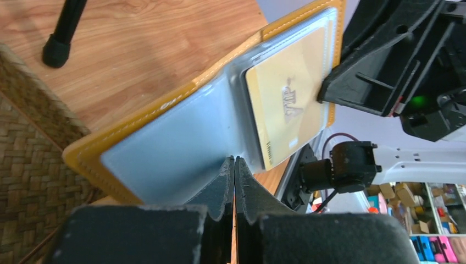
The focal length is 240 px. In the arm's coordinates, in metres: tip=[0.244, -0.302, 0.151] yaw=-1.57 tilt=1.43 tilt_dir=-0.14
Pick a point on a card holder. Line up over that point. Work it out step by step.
Card holder: pixel (151, 159)
Spot straight below the gripper: (235, 162)
Offset right in the image ≈ -0.059 m
Offset up in the image ≈ -0.018 m
Image right, in the arm's axes = (cos(yaw), sin(yaw)) = (cos(-1.57), sin(-1.57)) = (0.001, -1.000)
Image up, in the arm's axes = (-sin(yaw), cos(yaw)) = (1.000, 0.001)
Move = offset right · image right + offset up · image up = -0.059 · (0.001, -1.000) + (-0.018) · (1.000, 0.001) = (-0.018, 0.059) m
Goal = tip + move = (0.244, -0.302) + (-0.018, 0.059) = (0.226, -0.243) m
Length of the move = √((-0.018)² + 0.059²) = 0.062 m
Already lined up (within 0.02 m)? 0.062 ≥ 0.02, so no
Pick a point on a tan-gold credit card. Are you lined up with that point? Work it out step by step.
Tan-gold credit card: pixel (285, 78)
Spot straight below the gripper: (235, 162)
Offset right in the image ≈ -0.012 m (measured in the arm's xy plane; from this camera angle, the point appears right of the landing spot)
Offset up in the image ≈ 0.031 m
Image right, in the arm's axes = (cos(yaw), sin(yaw)) = (cos(-1.57), sin(-1.57)) = (0.001, -1.000)
Image up, in the arm's axes = (-sin(yaw), cos(yaw)) = (1.000, 0.001)
Move = offset right · image right + offset up · image up = -0.012 · (0.001, -1.000) + 0.031 · (1.000, 0.001) = (0.031, 0.012) m
Goal = tip + move = (0.244, -0.302) + (0.031, 0.012) = (0.275, -0.290) m
Length of the move = √(0.031² + 0.012²) = 0.033 m
Lined up (within 0.02 m)? 0.033 ≥ 0.02, so no
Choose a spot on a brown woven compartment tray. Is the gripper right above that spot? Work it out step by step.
Brown woven compartment tray: pixel (43, 189)
Spot straight below the gripper: (235, 162)
Offset right in the image ≈ -0.073 m
Offset up in the image ≈ -0.008 m
Image right, in the arm's axes = (cos(yaw), sin(yaw)) = (cos(-1.57), sin(-1.57)) = (0.001, -1.000)
Image up, in the arm's axes = (-sin(yaw), cos(yaw)) = (1.000, 0.001)
Move = offset right · image right + offset up · image up = -0.073 · (0.001, -1.000) + (-0.008) · (1.000, 0.001) = (-0.008, 0.073) m
Goal = tip + move = (0.244, -0.302) + (-0.008, 0.073) = (0.236, -0.229) m
Length of the move = √((-0.008)² + 0.073²) = 0.073 m
Lined up (within 0.02 m)? 0.073 ≥ 0.02, so no
